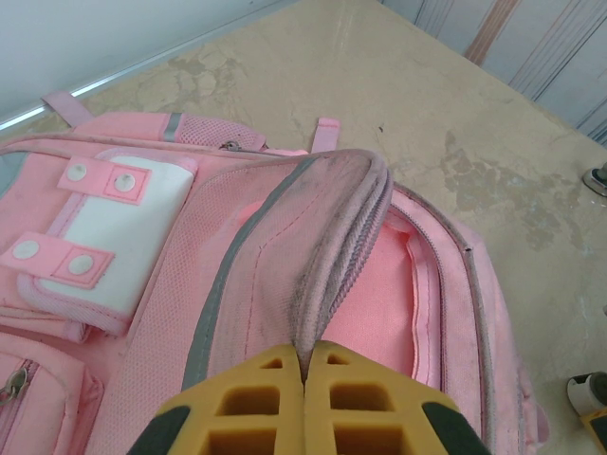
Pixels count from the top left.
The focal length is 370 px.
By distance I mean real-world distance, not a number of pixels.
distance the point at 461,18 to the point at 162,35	0.456 m
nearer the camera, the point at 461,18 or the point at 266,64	the point at 266,64
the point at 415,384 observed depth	0.070 m
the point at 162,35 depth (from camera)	0.516 m
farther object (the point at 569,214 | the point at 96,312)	the point at 569,214
